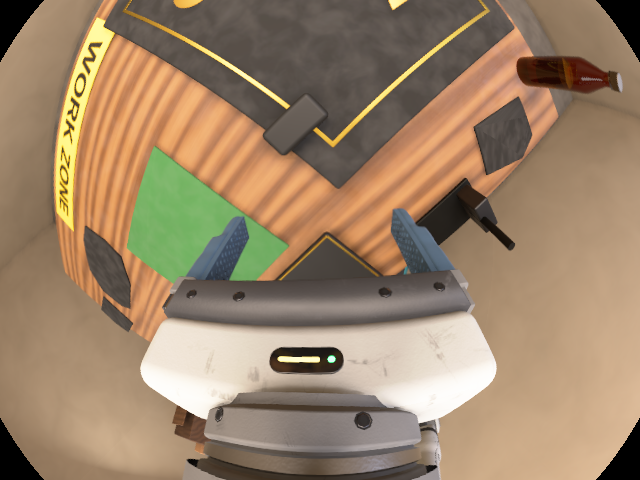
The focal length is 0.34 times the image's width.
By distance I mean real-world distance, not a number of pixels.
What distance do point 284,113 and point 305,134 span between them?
0.150 feet

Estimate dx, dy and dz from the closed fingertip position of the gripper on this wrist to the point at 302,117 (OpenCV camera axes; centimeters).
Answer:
(-2.4, -16.6, 12.3)

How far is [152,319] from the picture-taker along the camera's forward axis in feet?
2.16

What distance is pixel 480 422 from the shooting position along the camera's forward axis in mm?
506

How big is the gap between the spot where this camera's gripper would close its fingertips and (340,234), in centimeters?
28.5

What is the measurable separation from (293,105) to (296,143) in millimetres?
60

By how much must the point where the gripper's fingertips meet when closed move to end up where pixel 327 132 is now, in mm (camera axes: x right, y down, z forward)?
(13, -160, 162)

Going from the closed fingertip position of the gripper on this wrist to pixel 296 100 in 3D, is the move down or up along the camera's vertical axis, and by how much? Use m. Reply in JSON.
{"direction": "up", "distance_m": 0.190}

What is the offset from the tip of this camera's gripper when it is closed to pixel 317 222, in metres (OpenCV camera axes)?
(-0.004, -0.022, 0.267)

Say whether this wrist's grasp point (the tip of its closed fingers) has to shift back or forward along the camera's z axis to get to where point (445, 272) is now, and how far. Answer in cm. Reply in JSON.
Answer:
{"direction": "back", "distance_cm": 8.8}

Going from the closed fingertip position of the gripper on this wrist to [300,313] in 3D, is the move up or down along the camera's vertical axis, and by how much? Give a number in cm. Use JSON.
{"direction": "down", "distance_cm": 3.5}

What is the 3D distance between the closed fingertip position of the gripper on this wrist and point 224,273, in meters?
0.08

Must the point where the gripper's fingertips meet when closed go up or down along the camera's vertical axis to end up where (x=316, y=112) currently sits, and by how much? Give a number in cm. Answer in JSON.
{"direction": "up", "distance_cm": 17.1}

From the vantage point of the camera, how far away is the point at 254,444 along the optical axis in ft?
0.09

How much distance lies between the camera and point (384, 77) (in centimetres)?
27.1

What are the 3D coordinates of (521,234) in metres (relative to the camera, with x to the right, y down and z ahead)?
(1.084, -0.030, 0.837)

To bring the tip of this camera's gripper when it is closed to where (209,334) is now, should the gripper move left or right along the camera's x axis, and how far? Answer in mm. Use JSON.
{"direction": "left", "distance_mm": 32}

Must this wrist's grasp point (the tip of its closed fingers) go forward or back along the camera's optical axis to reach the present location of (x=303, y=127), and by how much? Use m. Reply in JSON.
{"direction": "forward", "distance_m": 0.132}

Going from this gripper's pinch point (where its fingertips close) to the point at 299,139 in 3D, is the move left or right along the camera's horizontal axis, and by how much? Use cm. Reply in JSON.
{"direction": "left", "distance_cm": 3.0}

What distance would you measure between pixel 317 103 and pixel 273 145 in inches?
3.65
